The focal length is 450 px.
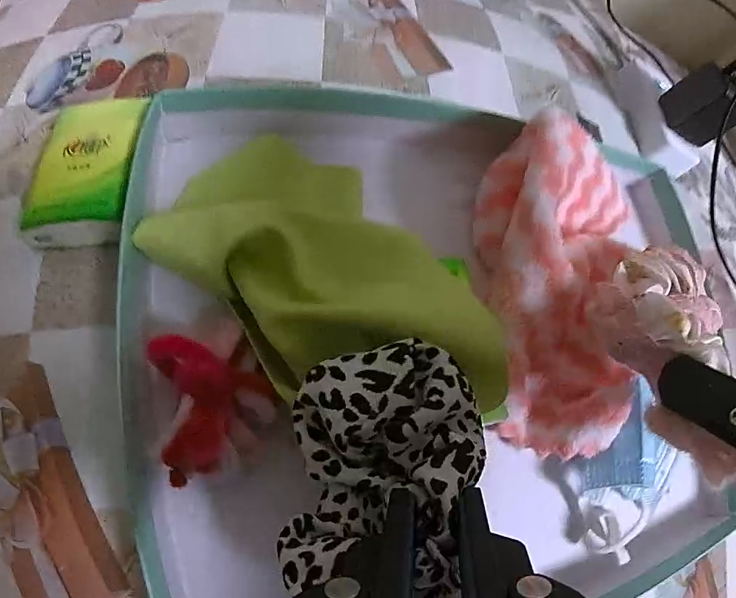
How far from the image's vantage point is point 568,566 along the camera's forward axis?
0.524ft

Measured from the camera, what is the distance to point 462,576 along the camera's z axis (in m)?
0.077

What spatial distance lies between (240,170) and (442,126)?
9.8cm

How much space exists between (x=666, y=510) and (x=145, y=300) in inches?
10.65

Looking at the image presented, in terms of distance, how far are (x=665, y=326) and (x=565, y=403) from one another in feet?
0.167

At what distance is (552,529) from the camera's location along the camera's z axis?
0.541ft

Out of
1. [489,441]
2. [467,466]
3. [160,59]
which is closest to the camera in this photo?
[467,466]

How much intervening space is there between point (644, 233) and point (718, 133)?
0.131 meters

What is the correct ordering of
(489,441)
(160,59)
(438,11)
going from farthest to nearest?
1. (438,11)
2. (160,59)
3. (489,441)

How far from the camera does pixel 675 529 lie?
0.180 metres

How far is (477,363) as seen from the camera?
0.449 ft

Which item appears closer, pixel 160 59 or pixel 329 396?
pixel 329 396

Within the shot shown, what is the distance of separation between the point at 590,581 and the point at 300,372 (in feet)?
0.527

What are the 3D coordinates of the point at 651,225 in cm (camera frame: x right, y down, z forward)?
(18.2, -5.7, 25.3)

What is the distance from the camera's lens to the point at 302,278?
5.83 inches

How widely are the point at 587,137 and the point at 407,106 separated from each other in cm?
8.2

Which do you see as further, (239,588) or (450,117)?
(450,117)

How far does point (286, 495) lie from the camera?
145 millimetres

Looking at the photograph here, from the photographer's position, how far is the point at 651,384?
0.421 feet

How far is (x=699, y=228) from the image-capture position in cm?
29.3

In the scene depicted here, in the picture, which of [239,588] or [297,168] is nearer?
[239,588]

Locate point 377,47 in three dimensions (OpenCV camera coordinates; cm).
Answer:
(0.1, -15.5, 24.6)

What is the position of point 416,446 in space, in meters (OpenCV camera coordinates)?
(0.013, 0.041, 0.119)
